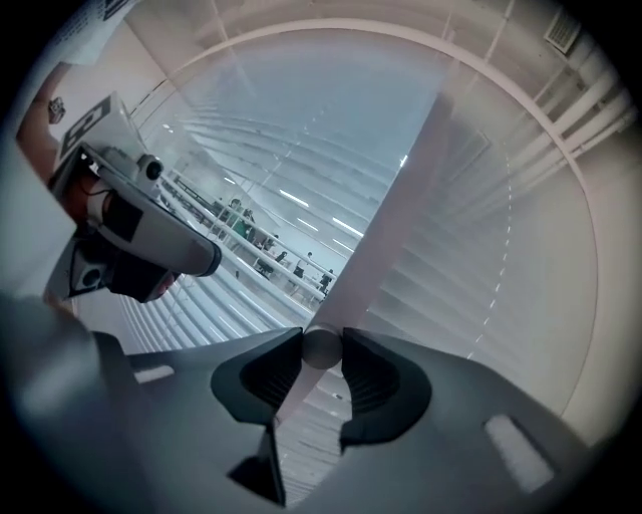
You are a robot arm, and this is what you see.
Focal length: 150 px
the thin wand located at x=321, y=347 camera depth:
10.1 cm
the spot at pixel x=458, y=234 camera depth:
13.7 cm
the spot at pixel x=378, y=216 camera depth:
12.6 cm
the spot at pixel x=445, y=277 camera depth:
13.2 cm
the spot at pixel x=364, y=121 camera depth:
18.4 cm
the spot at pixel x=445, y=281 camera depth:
13.1 cm
